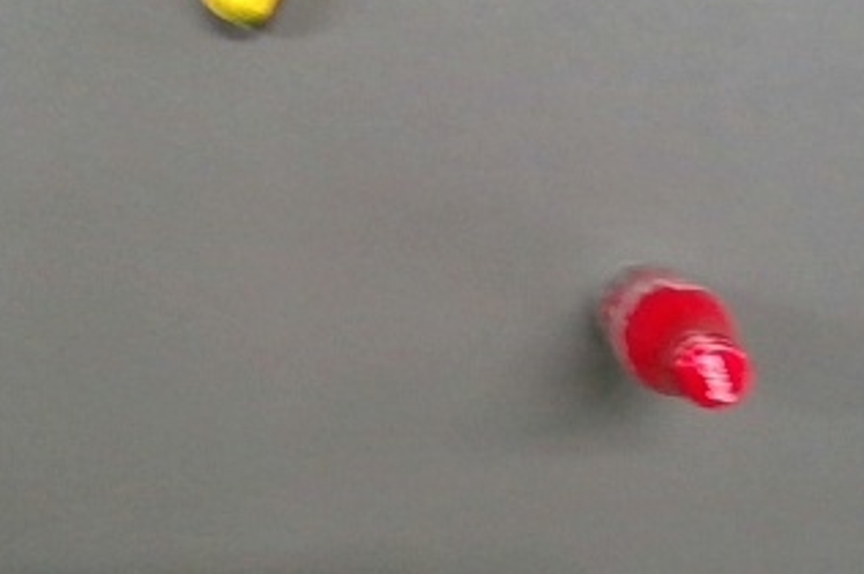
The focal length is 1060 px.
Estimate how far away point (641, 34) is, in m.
0.565
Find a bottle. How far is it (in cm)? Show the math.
Location: (665, 326)
Edge pixels: (639, 378), (718, 299)
Span in pixels = √((718 − 639)² + (378 − 299)²) = 112 px
Actual span ≈ 4.9 cm
Depth = focal length × actual span / span in pixels = 1060 × 4.9 / 112 = 46.4 cm
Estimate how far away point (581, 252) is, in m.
0.580
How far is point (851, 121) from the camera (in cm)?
57.4
